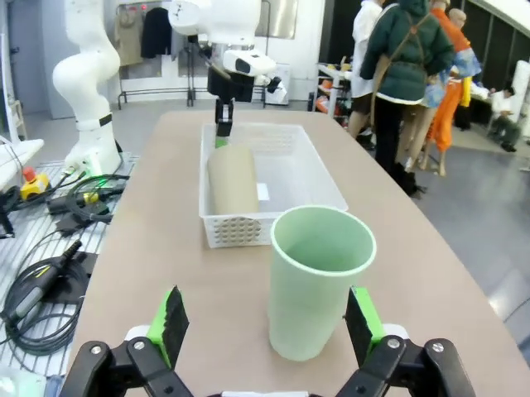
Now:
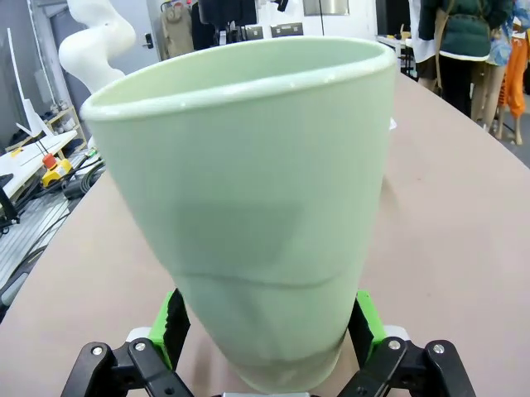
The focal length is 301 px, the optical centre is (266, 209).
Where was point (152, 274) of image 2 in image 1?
[202, 293]
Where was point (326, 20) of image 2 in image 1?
[271, 42]
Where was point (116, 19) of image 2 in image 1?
[106, 46]
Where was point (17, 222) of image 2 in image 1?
[12, 235]
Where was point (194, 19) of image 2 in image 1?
[147, 26]
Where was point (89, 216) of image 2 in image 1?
[125, 247]
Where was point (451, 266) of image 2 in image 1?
[374, 288]
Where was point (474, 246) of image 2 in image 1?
[387, 277]
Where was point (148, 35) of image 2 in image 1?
hidden
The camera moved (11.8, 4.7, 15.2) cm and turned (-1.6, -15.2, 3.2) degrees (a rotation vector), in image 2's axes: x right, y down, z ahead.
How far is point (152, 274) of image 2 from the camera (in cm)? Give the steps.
In image 1: (202, 293)
Lens distortion: too large to triangulate
Depth ≈ 23.3 cm
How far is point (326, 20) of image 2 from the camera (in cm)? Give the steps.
In image 1: (271, 42)
Lens distortion: too large to triangulate
Depth ≈ 323.9 cm
